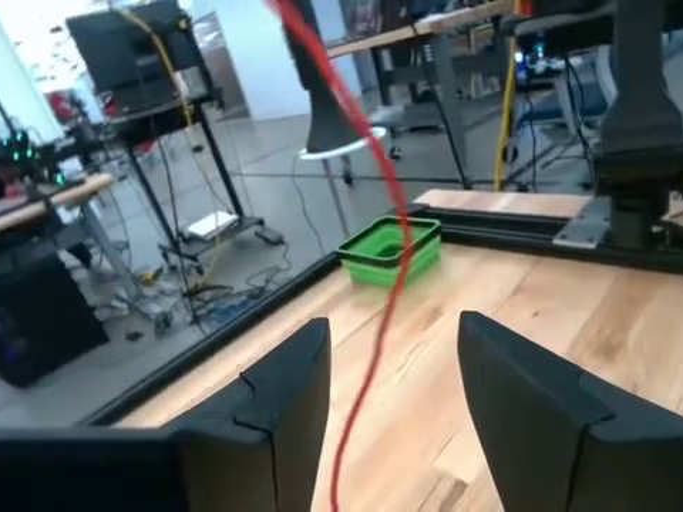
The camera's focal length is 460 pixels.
Question: What distance is the spot at pixel column 528, row 482 from the camera at? (Unit: cm) No need to be exact.
Answer: 7 centimetres

Question: what depth is the spot at pixel column 357, row 263 at
(Unit: cm) No need to be exact.
Answer: 64 centimetres

Question: Give the depth of the spot at pixel column 363, row 470 relative to the camera. (Unit: cm) No need to be exact.
Answer: 37 centimetres

